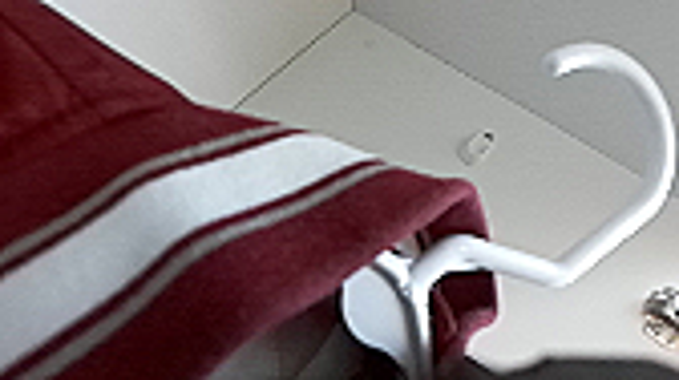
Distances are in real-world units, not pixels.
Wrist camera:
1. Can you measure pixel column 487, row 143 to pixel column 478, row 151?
0.015 m
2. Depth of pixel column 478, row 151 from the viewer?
0.412 m
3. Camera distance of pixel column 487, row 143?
0.415 m
